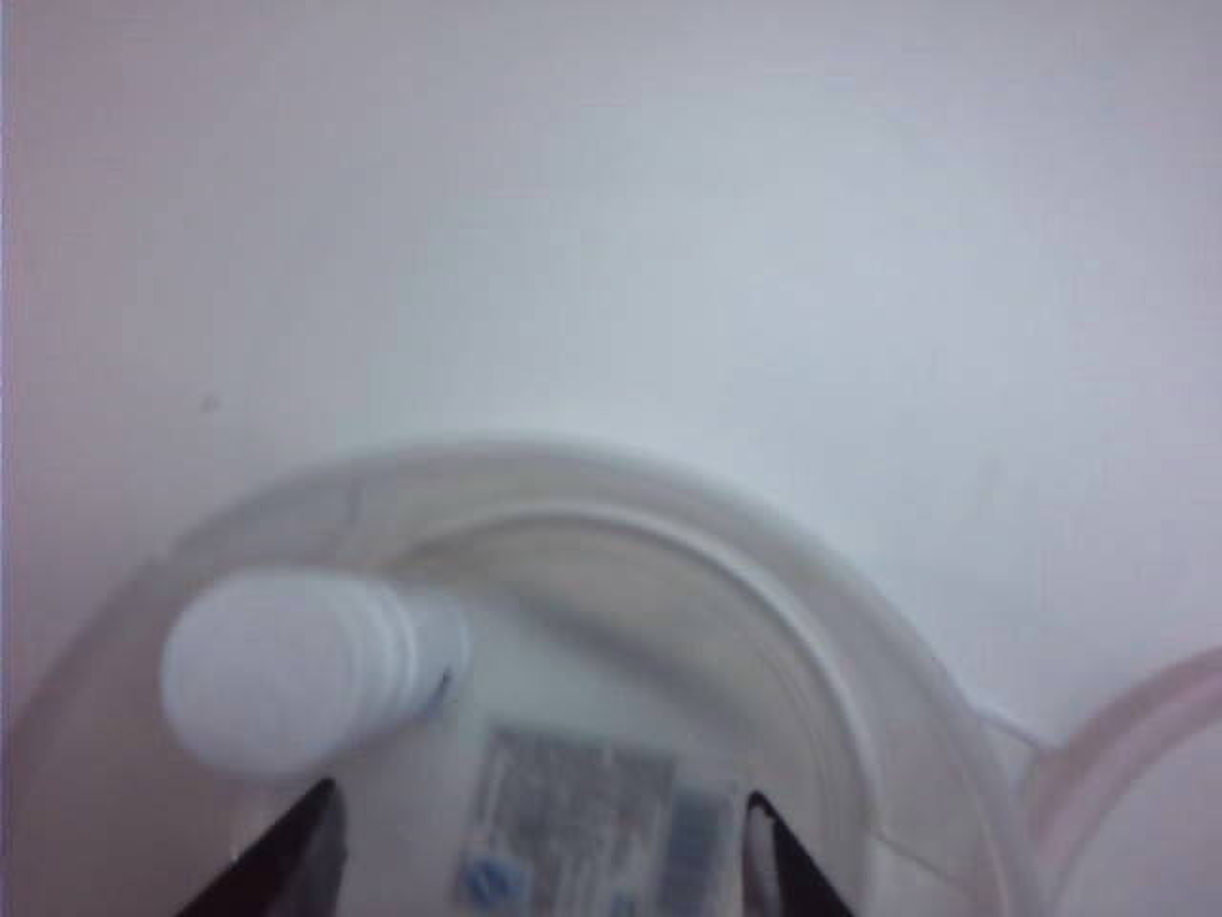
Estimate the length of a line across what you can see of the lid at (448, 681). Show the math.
Real size ≈ 19.7 cm
Endpoints: (54, 681), (948, 681)
Size in pixels = 948 − 54 = 894 px
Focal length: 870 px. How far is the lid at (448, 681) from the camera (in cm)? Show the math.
Distance = focal length × real size / size in pixels = 870 × 19.7 / 894 = 19.2 cm
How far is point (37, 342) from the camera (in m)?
0.207
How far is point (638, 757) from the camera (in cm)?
18.5
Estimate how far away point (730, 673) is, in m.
0.185
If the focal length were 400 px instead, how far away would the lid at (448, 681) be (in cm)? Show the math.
Distance = focal length × real size / size in pixels = 400 × 19.7 / 894 = 8.8 cm
